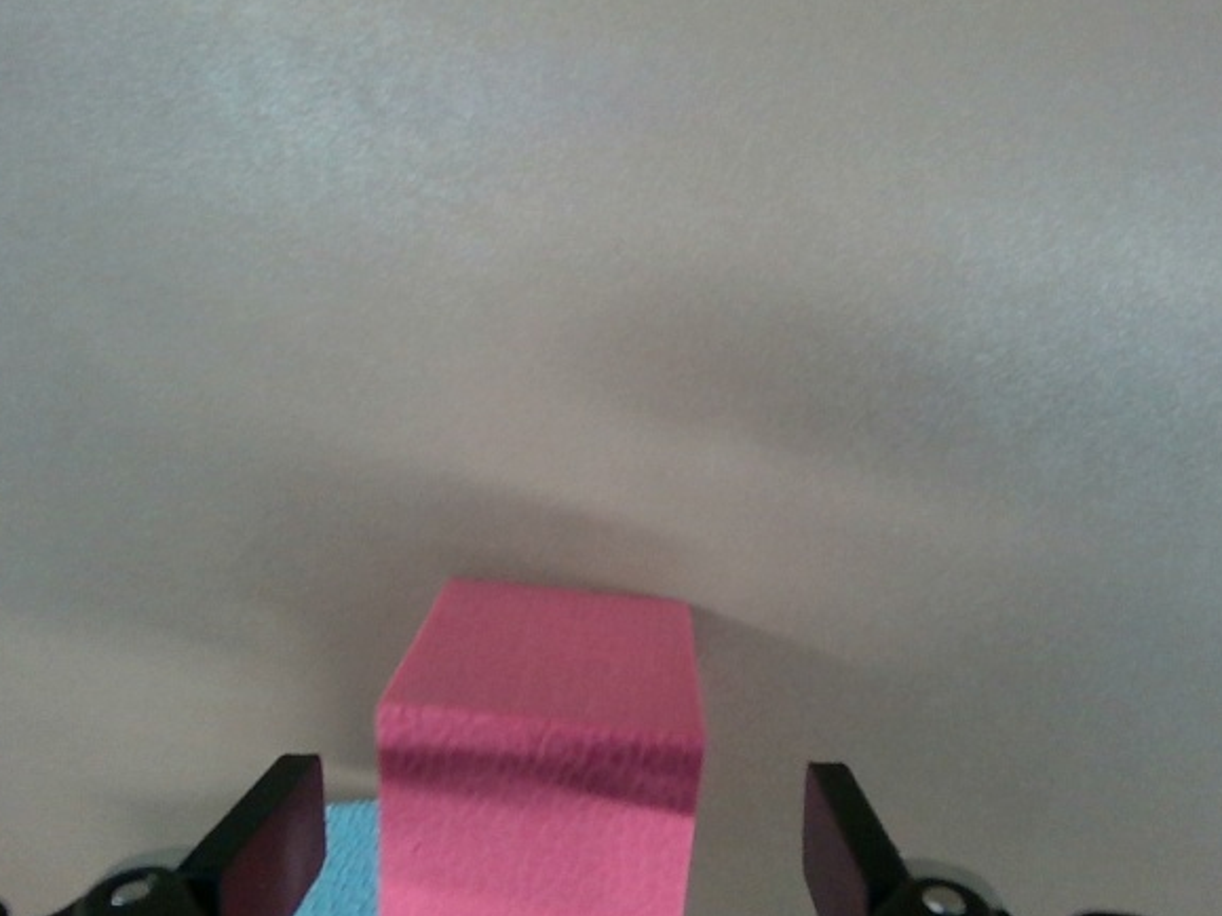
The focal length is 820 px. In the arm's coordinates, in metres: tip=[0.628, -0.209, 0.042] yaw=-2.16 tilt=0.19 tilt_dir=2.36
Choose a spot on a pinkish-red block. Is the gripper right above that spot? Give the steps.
Pinkish-red block: at (543, 792)
Going straight down, the gripper lands at: (565, 803)
Error right in the picture ≈ -0.002 m
Error up in the picture ≈ 0.012 m
Picture right, in the arm's axes = (cos(yaw), sin(yaw)) = (cos(-2.16), sin(-2.16)) = (-0.556, -0.831)
Picture up, in the arm's axes = (-sin(yaw), cos(yaw)) = (0.831, -0.556)
Move = error right * picture right + error up * picture up = -0.002 * (-0.556, -0.831) + 0.012 * (0.831, -0.556) = (0.011, -0.005) m
Target = tip + move = (0.628, -0.209) + (0.011, -0.005) = (0.639, -0.214) m
Length of the move = sqrt(0.011^2 + (-0.005)^2) = 0.012 m
Lined up (within 0.02 m)? 0.012 < 0.02, so yes
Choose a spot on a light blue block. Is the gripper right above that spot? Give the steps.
Light blue block: at (326, 908)
Going straight down, the gripper lands at: (565, 803)
Error right in the picture ≈ -0.057 m
Error up in the picture ≈ -0.036 m
Picture right, in the arm's axes = (cos(yaw), sin(yaw)) = (cos(-2.16), sin(-2.16)) = (-0.556, -0.831)
Picture up, in the arm's axes = (-sin(yaw), cos(yaw)) = (0.831, -0.556)
Move = error right * picture right + error up * picture up = -0.057 * (-0.556, -0.831) + (-0.036) * (0.831, -0.556) = (0.002, 0.067) m
Target = tip + move = (0.628, -0.209) + (0.002, 0.067) = (0.630, -0.142) m
Length of the move = sqrt(0.002^2 + 0.067^2) = 0.067 m
Lined up (within 0.02 m)? 0.067 >= 0.02, so no
